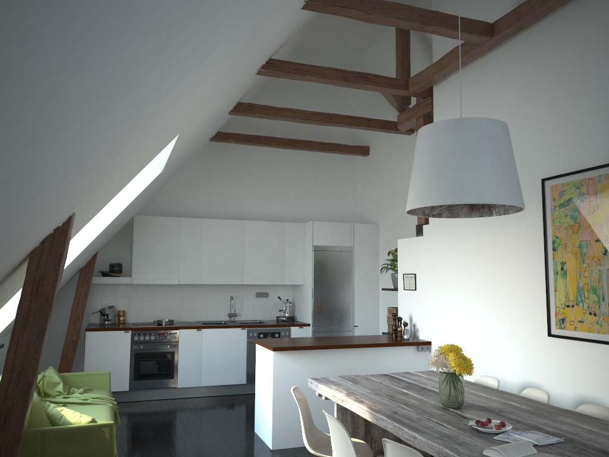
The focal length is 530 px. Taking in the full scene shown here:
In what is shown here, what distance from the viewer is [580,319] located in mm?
3637

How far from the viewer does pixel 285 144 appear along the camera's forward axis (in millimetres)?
7830

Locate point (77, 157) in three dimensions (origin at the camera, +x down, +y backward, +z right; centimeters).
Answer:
(-25, -184, -79)

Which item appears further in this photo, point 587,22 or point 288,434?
point 288,434

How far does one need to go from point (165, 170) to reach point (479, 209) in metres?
3.30

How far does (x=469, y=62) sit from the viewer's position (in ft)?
16.3

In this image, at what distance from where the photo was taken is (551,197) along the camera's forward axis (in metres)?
3.92

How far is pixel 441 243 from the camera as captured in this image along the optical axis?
5.26m

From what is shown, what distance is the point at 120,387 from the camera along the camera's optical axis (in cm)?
649

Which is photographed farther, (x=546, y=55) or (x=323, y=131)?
(x=323, y=131)

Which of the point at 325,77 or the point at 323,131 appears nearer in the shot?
the point at 325,77

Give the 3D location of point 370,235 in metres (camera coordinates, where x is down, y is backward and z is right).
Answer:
(0.10, -7.83, 0.98)

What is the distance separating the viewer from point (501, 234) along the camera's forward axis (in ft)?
14.6

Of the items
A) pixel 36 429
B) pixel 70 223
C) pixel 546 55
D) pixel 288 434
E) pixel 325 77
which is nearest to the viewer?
pixel 70 223

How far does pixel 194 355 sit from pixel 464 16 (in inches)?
198

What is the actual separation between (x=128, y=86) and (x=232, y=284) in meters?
5.84

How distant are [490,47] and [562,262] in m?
1.90

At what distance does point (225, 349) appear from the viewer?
6958 millimetres

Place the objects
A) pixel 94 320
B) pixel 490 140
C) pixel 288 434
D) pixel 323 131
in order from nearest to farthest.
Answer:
pixel 490 140, pixel 288 434, pixel 94 320, pixel 323 131

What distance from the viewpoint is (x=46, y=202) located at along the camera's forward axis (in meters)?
2.00

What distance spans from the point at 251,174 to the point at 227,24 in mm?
5929

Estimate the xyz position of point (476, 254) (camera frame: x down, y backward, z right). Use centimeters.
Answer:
(23, -475, 155)

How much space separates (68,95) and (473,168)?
7.35 feet
